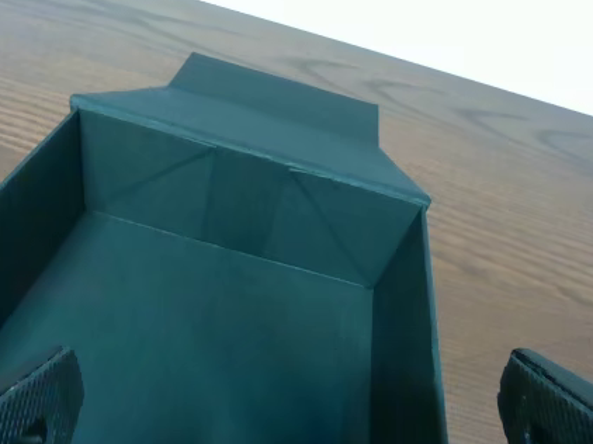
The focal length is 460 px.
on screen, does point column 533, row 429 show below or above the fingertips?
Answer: below
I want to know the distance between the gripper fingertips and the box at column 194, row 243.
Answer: 8 inches
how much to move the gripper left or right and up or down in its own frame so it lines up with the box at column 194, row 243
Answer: left by 2 inches, down by 3 inches
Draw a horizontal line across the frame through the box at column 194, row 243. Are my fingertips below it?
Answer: yes
